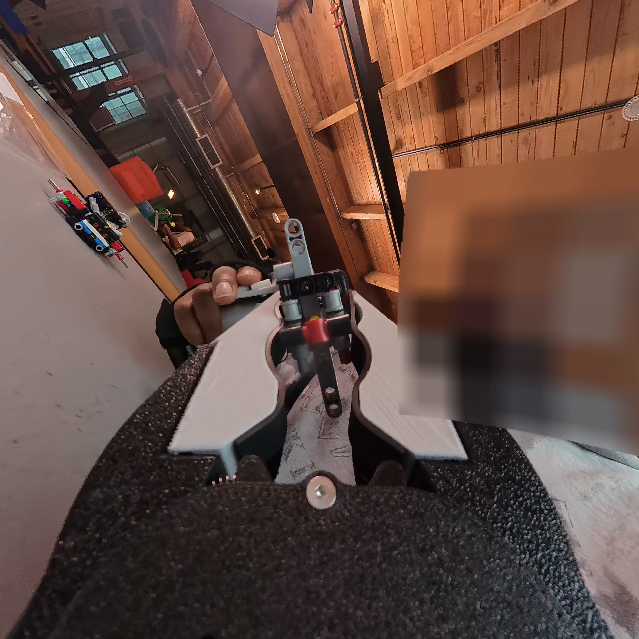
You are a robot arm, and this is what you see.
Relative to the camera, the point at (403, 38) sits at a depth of 241 cm.
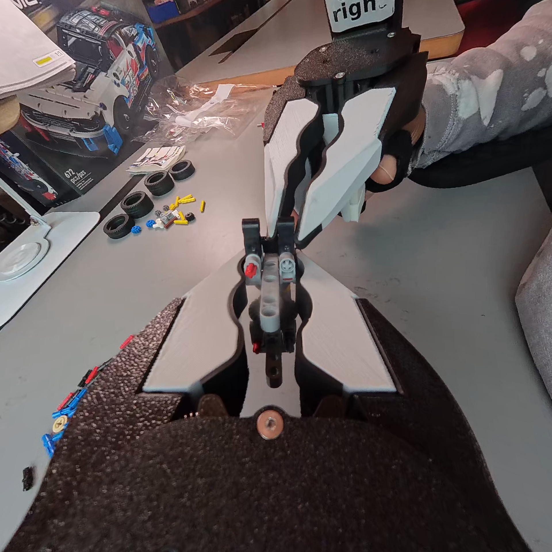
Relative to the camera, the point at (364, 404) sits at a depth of 6 cm.
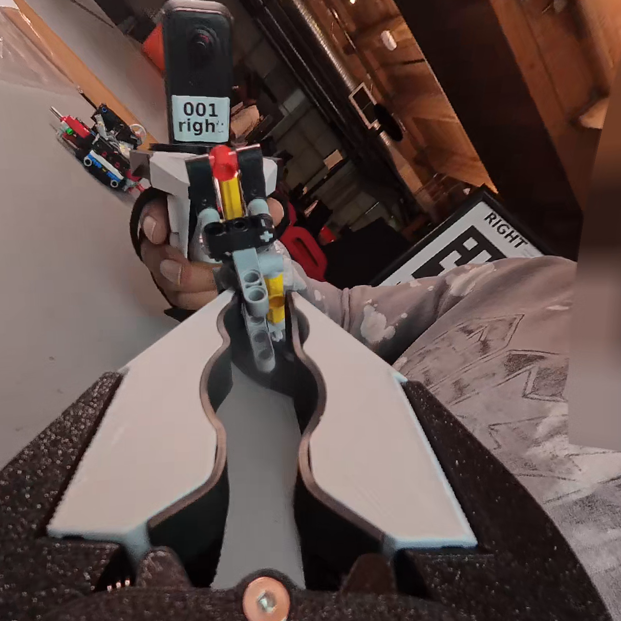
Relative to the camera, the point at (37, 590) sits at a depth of 5 cm.
